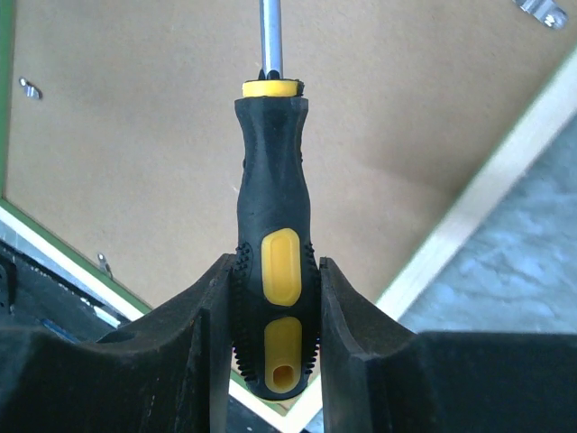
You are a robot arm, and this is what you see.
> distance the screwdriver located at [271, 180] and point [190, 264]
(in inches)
About 7.4 inches.
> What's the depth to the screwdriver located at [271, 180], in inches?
It's 4.4 inches away.
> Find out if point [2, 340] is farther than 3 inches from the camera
No.
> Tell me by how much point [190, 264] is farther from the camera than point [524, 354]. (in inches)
Approximately 9.9 inches.
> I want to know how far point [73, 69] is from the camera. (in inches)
The camera is 10.3 inches from point [73, 69].
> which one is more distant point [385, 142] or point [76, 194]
Point [76, 194], I'd say.
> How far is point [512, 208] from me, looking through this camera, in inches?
7.7 inches or so.
